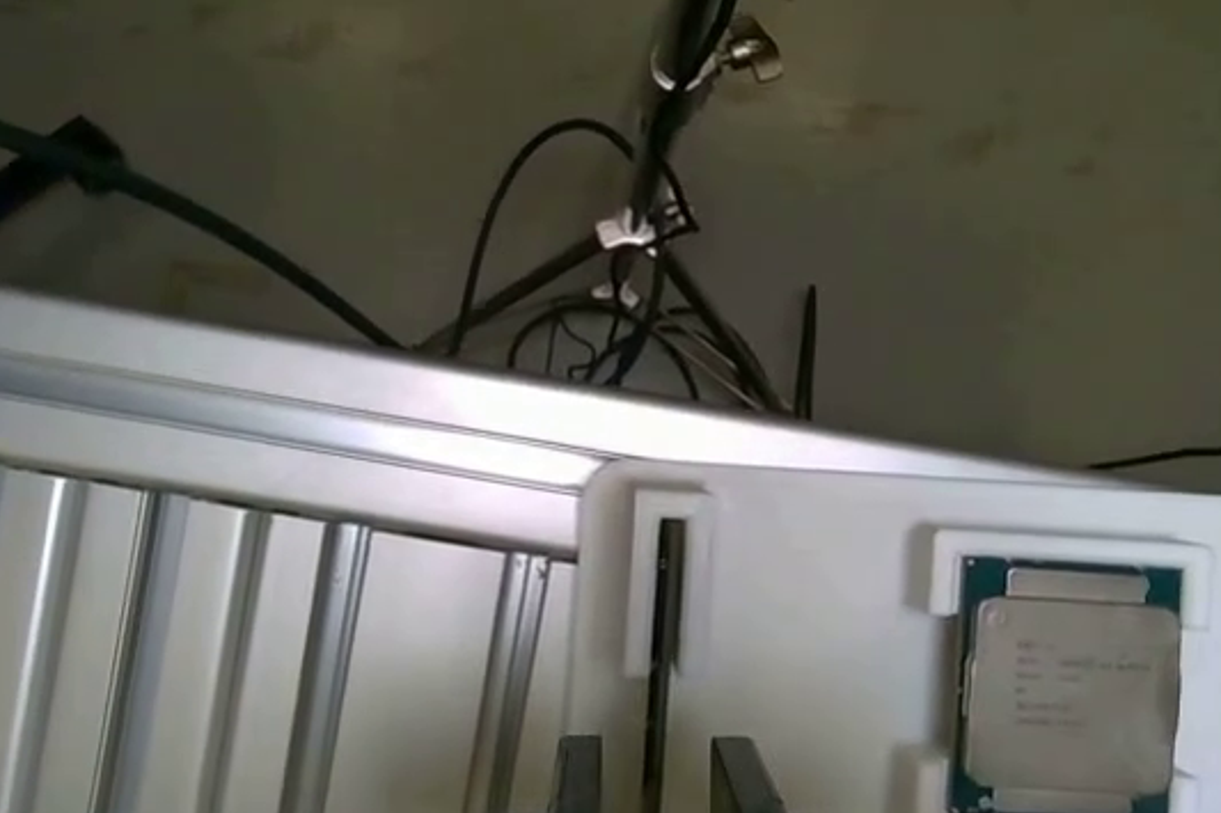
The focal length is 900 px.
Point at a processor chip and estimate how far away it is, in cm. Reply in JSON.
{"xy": [1070, 646], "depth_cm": 17.8}
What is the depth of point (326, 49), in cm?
105.4
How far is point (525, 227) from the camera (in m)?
1.047
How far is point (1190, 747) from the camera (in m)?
0.191
